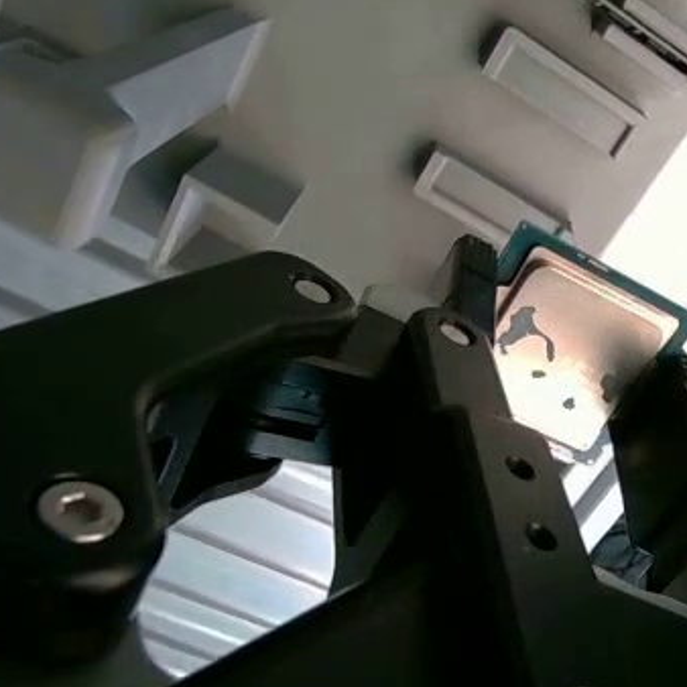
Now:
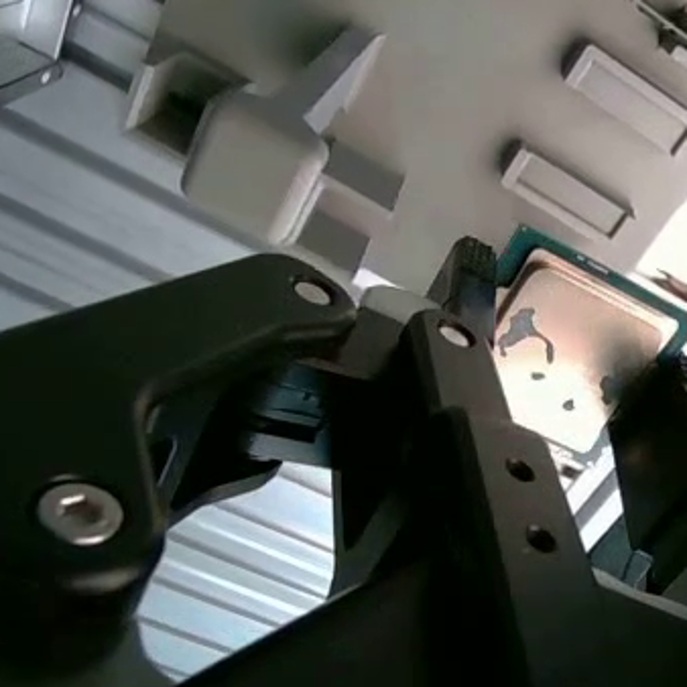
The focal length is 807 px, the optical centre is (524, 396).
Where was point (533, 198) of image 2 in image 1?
[452, 208]
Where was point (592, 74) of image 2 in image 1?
[514, 62]
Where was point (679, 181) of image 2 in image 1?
[624, 188]
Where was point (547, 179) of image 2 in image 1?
[467, 187]
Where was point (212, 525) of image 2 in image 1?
hidden
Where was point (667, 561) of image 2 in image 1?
on the gripper
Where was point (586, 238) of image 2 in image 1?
hidden
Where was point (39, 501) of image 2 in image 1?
on the gripper
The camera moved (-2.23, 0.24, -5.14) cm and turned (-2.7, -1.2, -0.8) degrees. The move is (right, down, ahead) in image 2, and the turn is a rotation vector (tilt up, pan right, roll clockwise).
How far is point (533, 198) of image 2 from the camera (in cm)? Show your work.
In image 1: (452, 208)
Lens distortion: small
Corrected for the turn = (452, 208) rotated by (2.7, 1.2, 0.8) degrees = (471, 167)
Disparity in x = 471 - 533 = -62 px
Pixels from centre = 471 - 524 = -53 px
Depth = (focal length × move right - pixels from centre × move ahead) / disparity = (807 × (-2.23) - (-53) × (-5.14)) / (-62) = (-1799.61 - 272.42) / (-62) = -2072.03 / (-62) = 33.4 cm
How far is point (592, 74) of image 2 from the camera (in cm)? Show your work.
In image 1: (514, 62)
Lens distortion: small
Corrected for the turn = (514, 62) rotated by (2.7, 1.2, 0.8) degrees = (536, 17)
Disparity in y = 17 - 74 = -57 px
Pixels from centre = 17 - 396 = -379 px
Depth = (focal length × move down - pixels from centre × move ahead) / disparity = (807 × 0.24 - (-379) × (-5.14)) / (-57) = (193.68 - 1948.06) / (-57) = -1754.38 / (-57) = 30.8 cm
